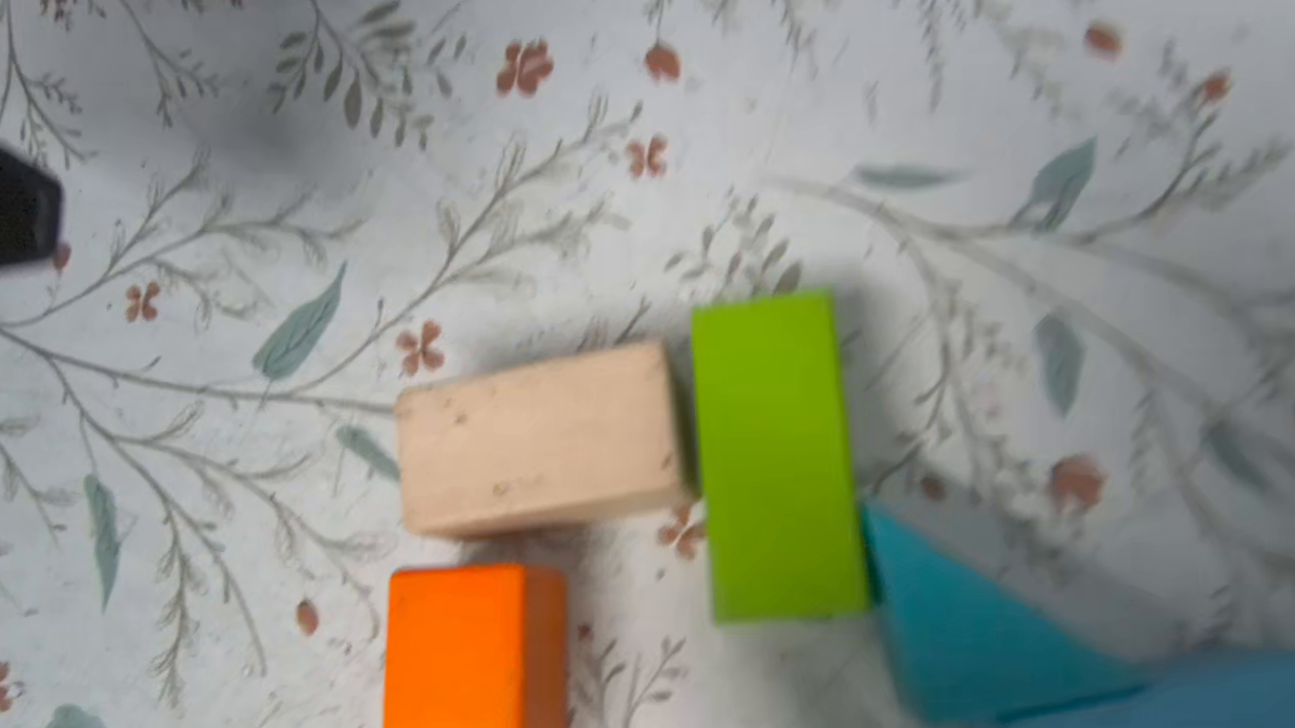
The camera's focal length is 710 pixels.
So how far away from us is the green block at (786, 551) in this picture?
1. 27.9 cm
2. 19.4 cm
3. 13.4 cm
3. 13.4 cm

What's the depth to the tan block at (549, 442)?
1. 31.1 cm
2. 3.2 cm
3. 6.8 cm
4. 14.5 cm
4. 14.5 cm

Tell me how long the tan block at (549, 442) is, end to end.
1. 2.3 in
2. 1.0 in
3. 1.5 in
1. 2.3 in

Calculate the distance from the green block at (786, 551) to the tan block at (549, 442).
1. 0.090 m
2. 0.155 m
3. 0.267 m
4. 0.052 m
4. 0.052 m

